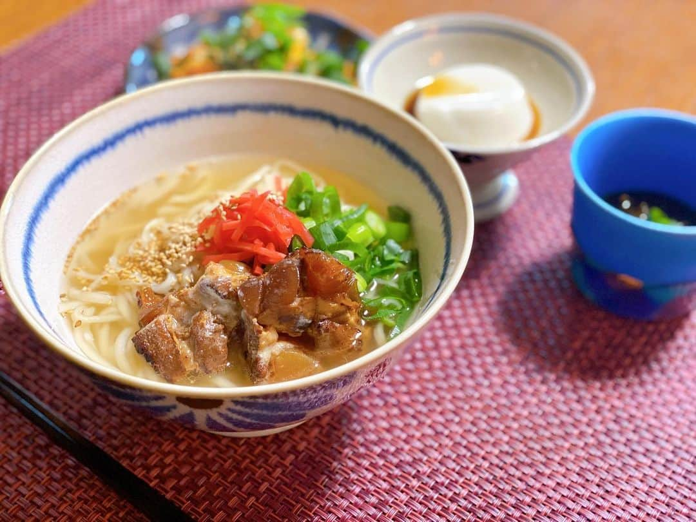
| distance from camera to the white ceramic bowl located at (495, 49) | 52.3 centimetres |
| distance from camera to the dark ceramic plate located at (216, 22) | 57.4 centimetres |
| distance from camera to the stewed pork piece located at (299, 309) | 33.6 centimetres |
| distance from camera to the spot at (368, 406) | 37.0 centimetres |
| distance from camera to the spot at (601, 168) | 42.7 centimetres |
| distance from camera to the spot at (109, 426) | 35.6 centimetres |
